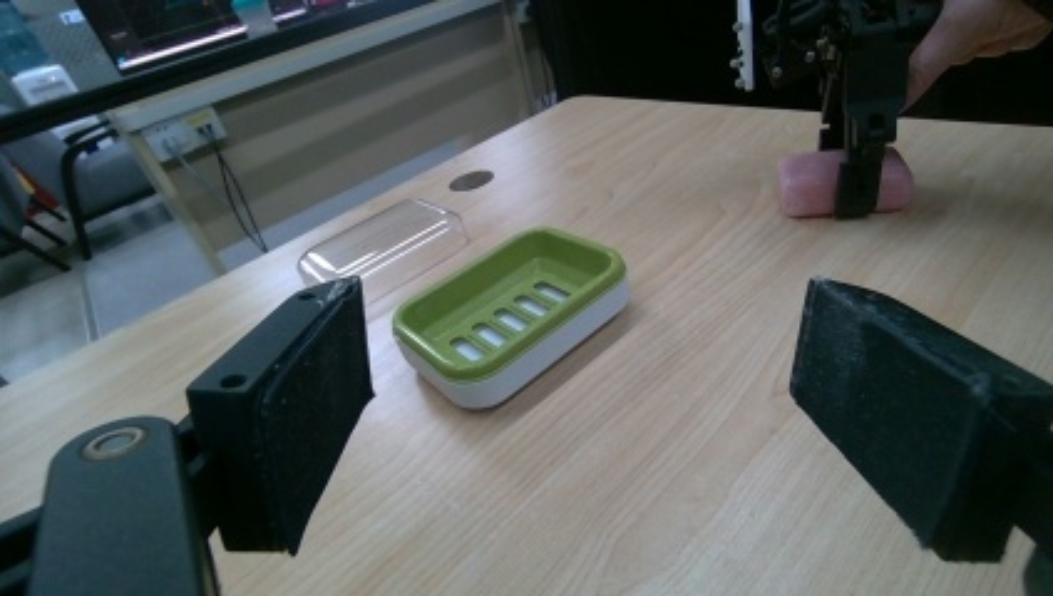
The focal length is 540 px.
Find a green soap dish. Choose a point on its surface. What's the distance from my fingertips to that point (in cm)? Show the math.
Where the fingertips would meet: pixel (575, 328), depth ≈ 11.2 cm
Green soap dish: pixel (502, 316), depth ≈ 34.9 cm
Ahead = object depth - fingertip depth = 34.9 - 11.2 = 23.7 cm
Right of the fingertips ≈ -2.4 cm
Down from the fingertips ≈ 0.6 cm
Distance = √(ahead² + right² + down²) = √(23.7² + (-2.4)² + 0.6²) = 23.8 cm
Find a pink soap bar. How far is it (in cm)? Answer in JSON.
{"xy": [805, 167], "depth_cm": 36.8}
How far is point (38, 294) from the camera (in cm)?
243.9
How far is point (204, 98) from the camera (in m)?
1.330
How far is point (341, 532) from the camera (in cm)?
25.6
